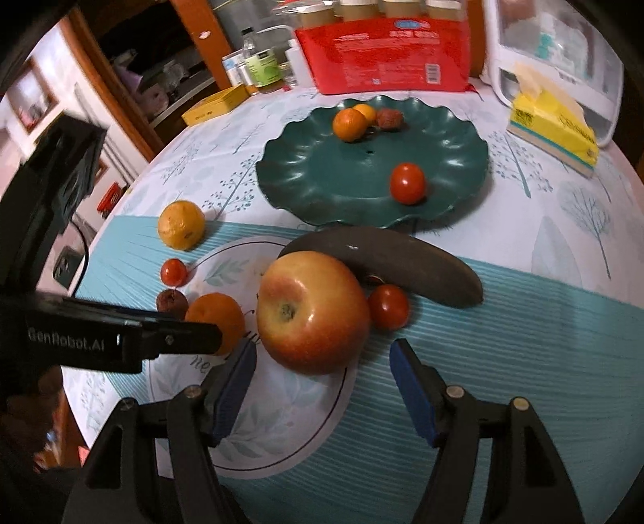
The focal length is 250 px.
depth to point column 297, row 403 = 0.14 m
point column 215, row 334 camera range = 0.13 m
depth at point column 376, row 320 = 0.14 m
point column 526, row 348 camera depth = 0.12 m
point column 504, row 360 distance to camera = 0.12 m
